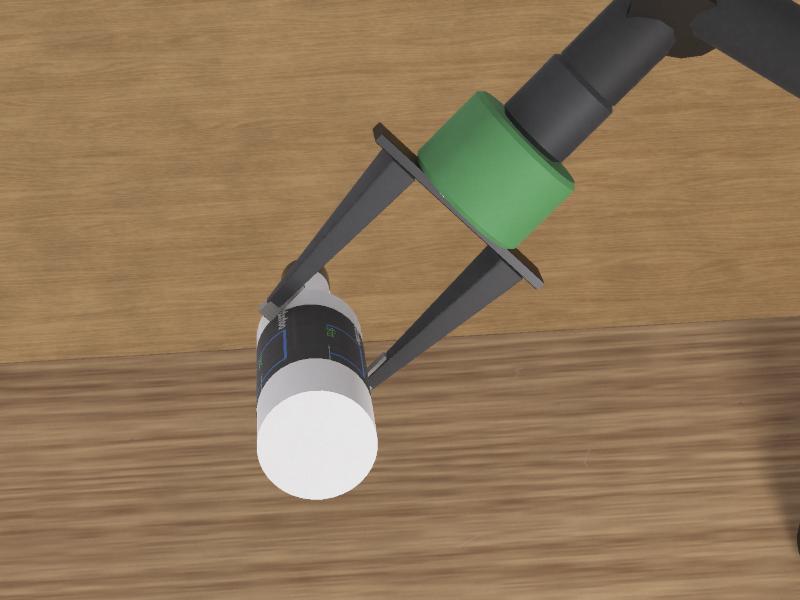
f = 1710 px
[request] From where the camera stands, is the bottle seen at (x=314, y=395) or the point at (x=779, y=386) closer?
[reply] The bottle seen at (x=314, y=395)
[request] From where the camera stands, is the point at (x=787, y=486) or the point at (x=610, y=248) closer?
[reply] The point at (x=787, y=486)
[request] From where the camera stands, is the point at (x=773, y=386) or the point at (x=476, y=318) closer?
[reply] The point at (x=773, y=386)
[request] From where the camera stands, is the point at (x=313, y=446) or the point at (x=569, y=581) closer?
[reply] The point at (x=313, y=446)
